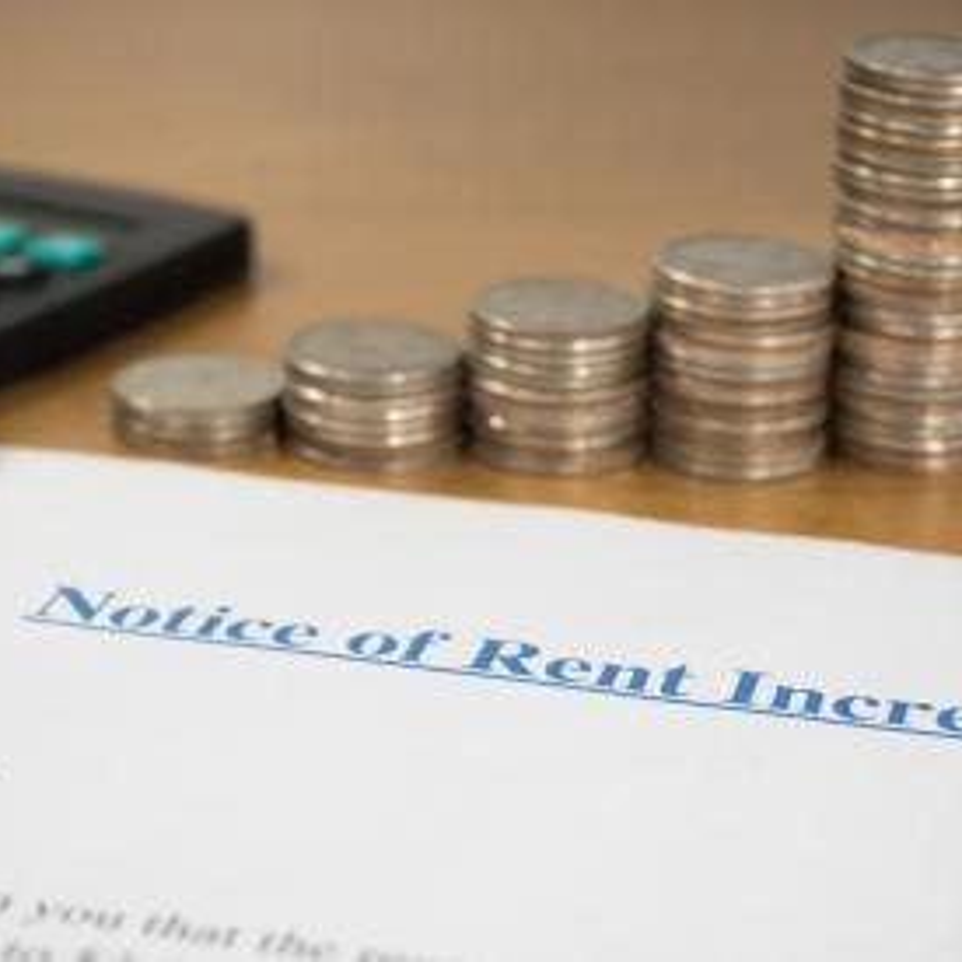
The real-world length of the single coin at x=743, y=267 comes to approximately 23 millimetres.
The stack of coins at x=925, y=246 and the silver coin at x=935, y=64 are 24 millimetres apart.
